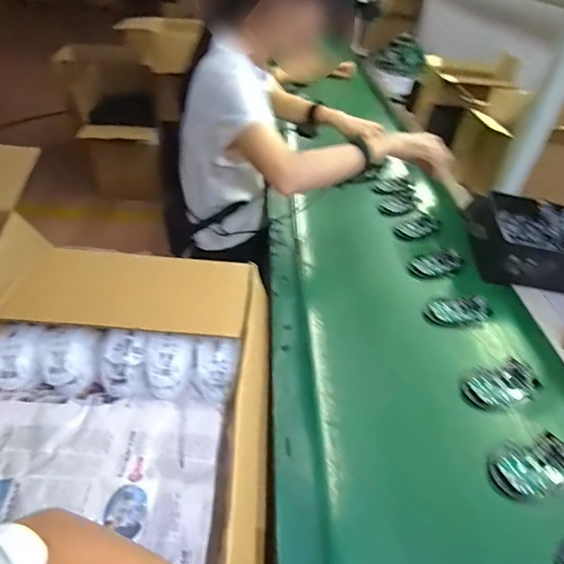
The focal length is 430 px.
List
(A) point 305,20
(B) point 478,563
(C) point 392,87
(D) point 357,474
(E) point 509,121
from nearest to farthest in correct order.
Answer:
(B) point 478,563 → (D) point 357,474 → (A) point 305,20 → (E) point 509,121 → (C) point 392,87

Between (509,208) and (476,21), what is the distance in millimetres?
1468

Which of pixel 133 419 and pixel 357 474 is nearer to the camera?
pixel 133 419

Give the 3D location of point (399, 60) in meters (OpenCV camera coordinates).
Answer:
(0.528, -0.988, 2.065)

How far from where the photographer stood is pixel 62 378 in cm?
56.6

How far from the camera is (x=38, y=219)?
6.711 feet

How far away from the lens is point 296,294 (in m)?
0.692

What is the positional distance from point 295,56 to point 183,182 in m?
0.358

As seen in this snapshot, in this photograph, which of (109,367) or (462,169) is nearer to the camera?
(109,367)

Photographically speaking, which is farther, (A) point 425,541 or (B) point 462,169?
(B) point 462,169

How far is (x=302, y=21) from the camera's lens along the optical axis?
91.7 cm

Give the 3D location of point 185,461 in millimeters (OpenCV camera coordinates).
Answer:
(-119, 222, 514)

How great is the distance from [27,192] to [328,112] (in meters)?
1.531

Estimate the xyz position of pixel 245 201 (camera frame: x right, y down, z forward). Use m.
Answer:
(-0.090, -0.191, 1.064)

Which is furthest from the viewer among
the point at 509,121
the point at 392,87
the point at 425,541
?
the point at 392,87

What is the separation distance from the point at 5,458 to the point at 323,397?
0.397 m

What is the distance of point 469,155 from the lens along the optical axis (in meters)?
1.122

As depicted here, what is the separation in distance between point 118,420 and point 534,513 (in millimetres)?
515

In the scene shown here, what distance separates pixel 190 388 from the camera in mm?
598

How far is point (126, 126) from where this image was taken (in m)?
2.213

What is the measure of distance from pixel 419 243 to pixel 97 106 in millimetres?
1930

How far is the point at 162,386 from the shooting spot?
22.91 inches

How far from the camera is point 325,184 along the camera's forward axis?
2.595 feet
